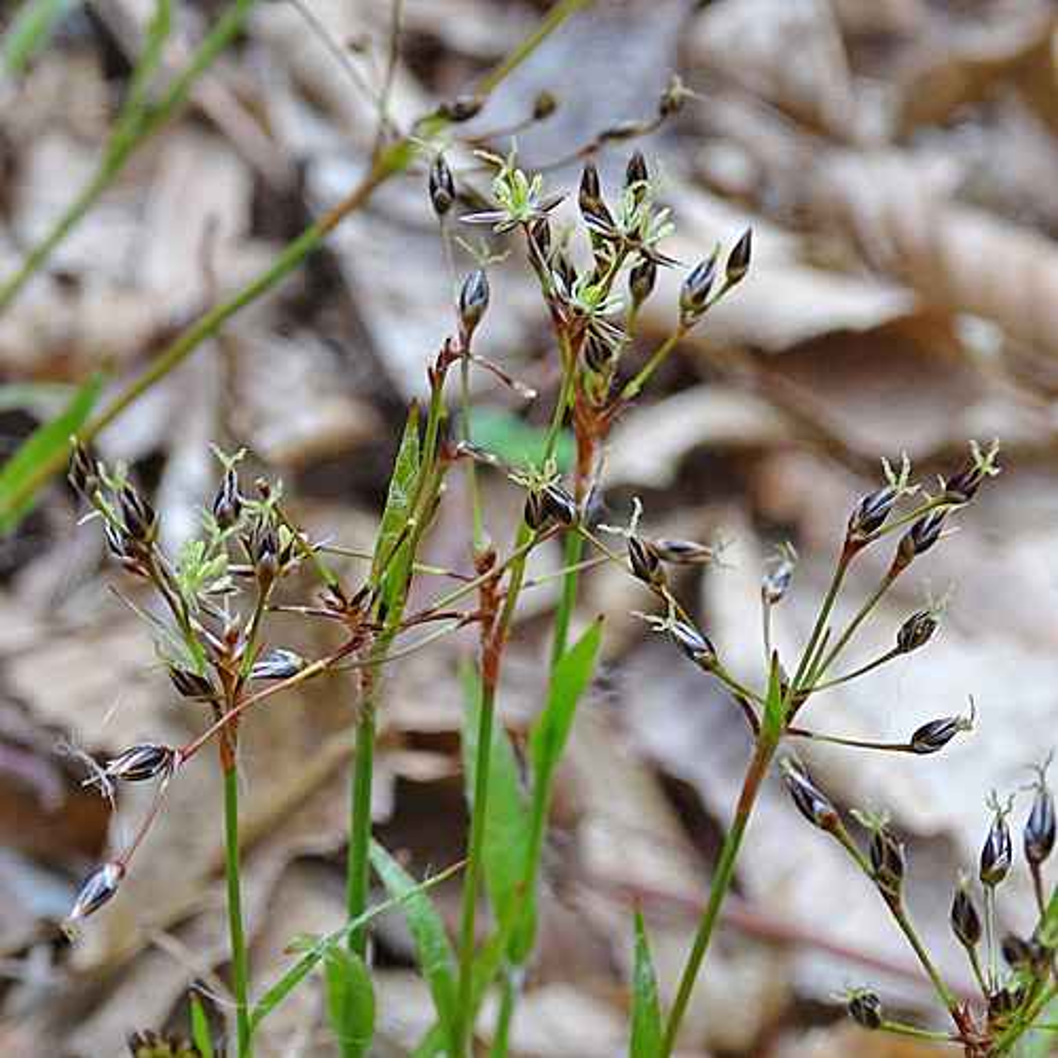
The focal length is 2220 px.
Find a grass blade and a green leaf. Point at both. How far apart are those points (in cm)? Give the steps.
Grass blade: pixel (422, 934), depth ≈ 14.9 cm
Green leaf: pixel (500, 800), depth ≈ 16.0 cm
Offset across the image ≈ 0.9 cm
Depth offset = 16.0 − 14.9 = 1.1 cm
Total distance = √(offset across the image² + depth offset²) = √(0.9² + 1.1²) = 1.4 cm
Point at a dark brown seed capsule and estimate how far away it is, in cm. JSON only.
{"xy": [995, 853], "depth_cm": 12.8}
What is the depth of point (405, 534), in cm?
12.9
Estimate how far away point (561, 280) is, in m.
0.130
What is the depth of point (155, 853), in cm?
20.9
